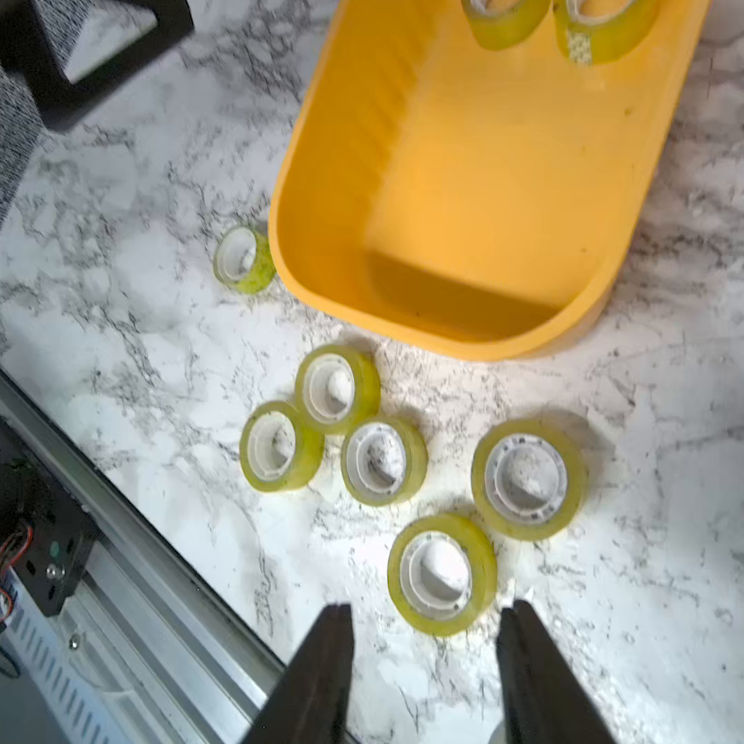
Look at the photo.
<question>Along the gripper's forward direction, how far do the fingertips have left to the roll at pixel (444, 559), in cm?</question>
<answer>Looks like 10.4 centimetres.</answer>
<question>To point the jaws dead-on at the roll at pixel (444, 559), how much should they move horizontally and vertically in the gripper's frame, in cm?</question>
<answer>It's 0.7 centimetres right and 9.0 centimetres down.</answer>
